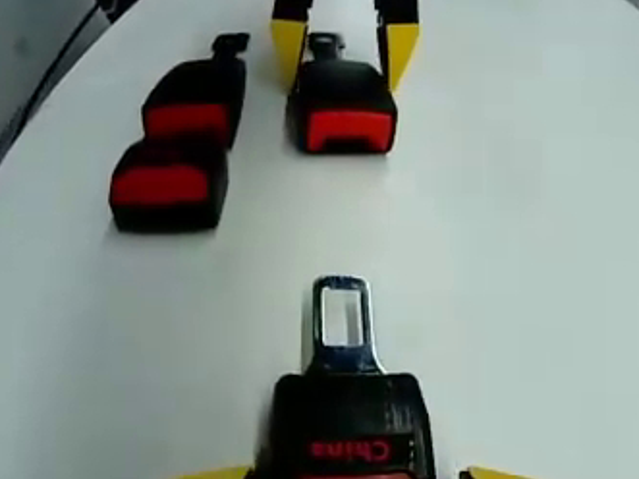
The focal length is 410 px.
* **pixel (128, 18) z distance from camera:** 0.360 metres
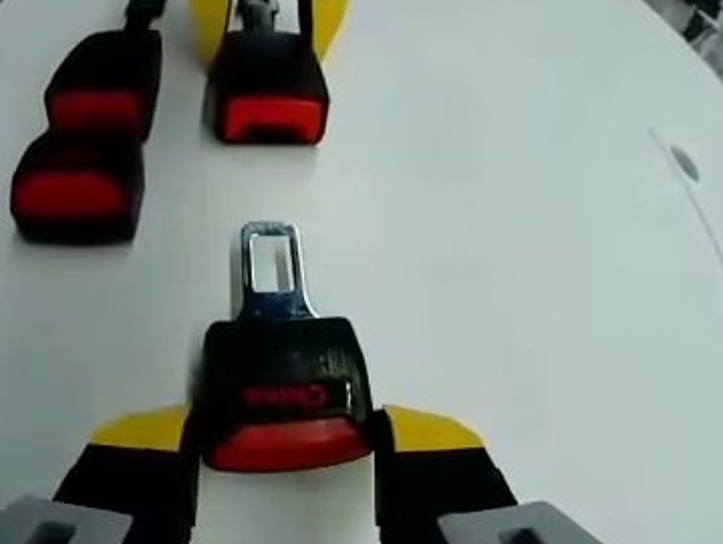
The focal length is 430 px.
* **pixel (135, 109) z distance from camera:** 0.157 metres
